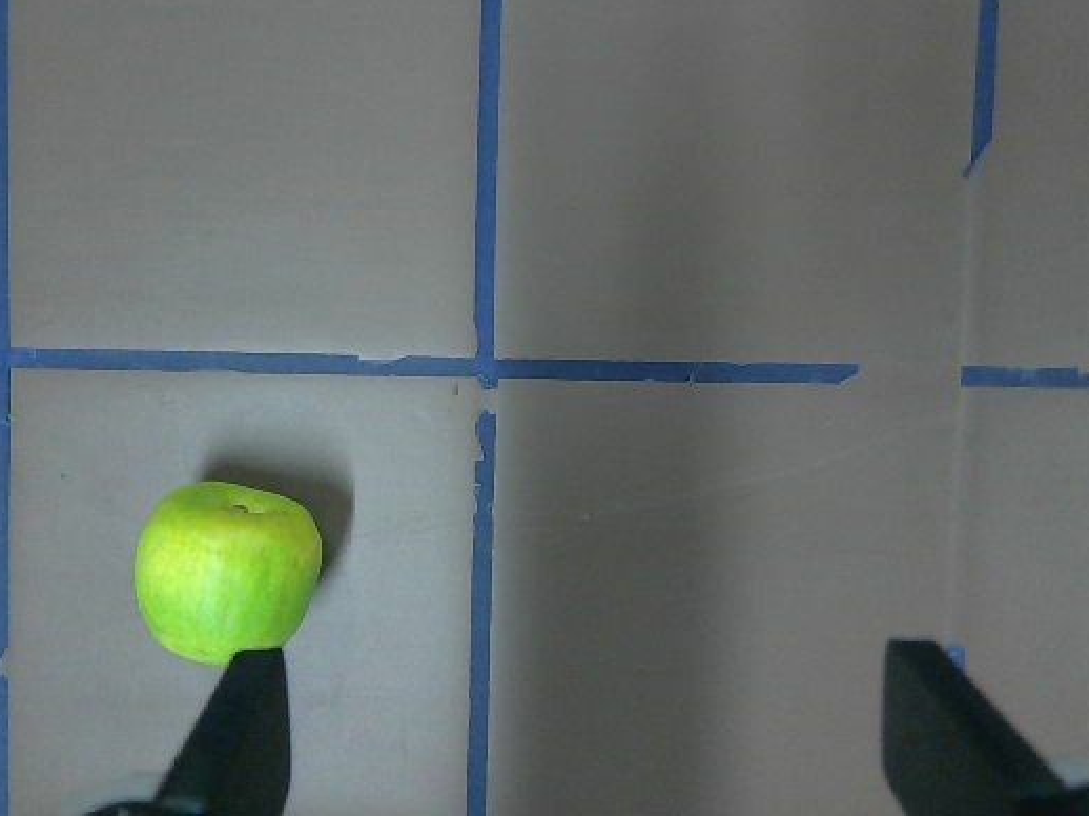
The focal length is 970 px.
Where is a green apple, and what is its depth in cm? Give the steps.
Location: (230, 554)
Opposite edges: (203, 660), (246, 487)
Size in the image = √((246 − 203)² + (660 − 487)²) = 178 px
Actual size ≈ 7.8 cm
Depth = focal length × actual size / size in the image = 970 × 7.8 / 178 = 42.5 cm
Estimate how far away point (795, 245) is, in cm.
48.1
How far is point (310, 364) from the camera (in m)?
0.483
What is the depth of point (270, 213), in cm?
47.9
